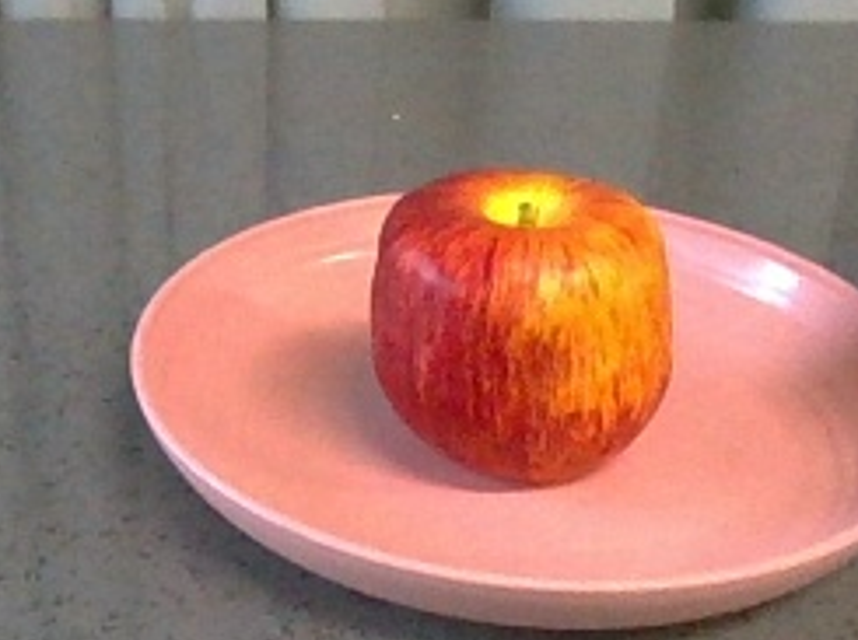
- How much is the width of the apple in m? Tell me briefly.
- The real-world width of the apple is close to 0.067 metres.
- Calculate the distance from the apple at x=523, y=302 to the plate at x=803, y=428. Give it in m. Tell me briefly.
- As the crow flies, the apple at x=523, y=302 to the plate at x=803, y=428 is 0.102 metres.
